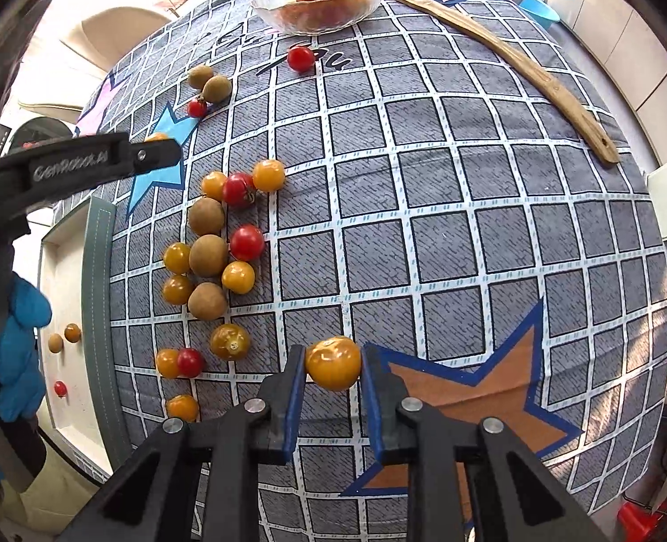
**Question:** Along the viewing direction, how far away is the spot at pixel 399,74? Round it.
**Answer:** 16 centimetres

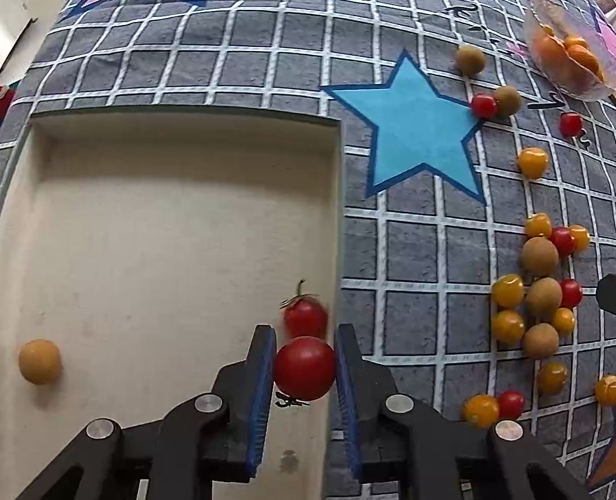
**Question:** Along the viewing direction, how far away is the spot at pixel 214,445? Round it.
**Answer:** 7 centimetres

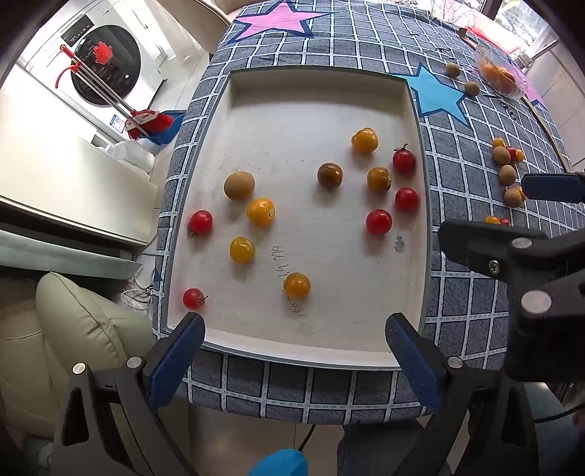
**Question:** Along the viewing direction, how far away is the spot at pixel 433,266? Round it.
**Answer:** 18 centimetres

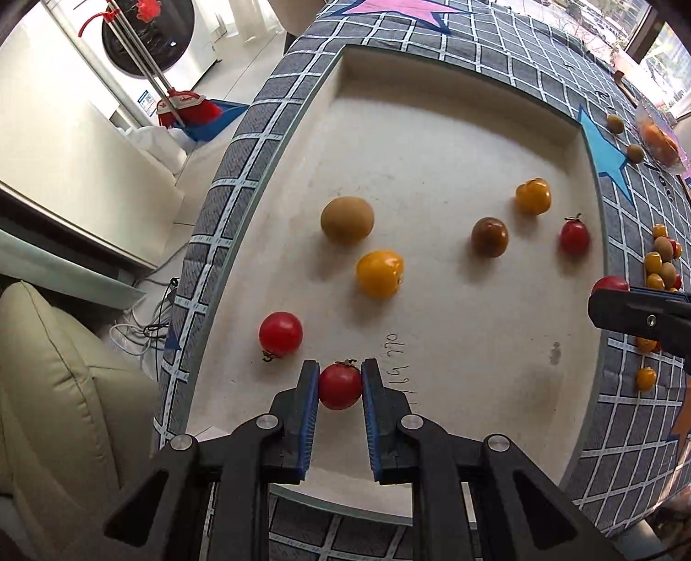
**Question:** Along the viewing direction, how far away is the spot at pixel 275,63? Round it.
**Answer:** 100 centimetres

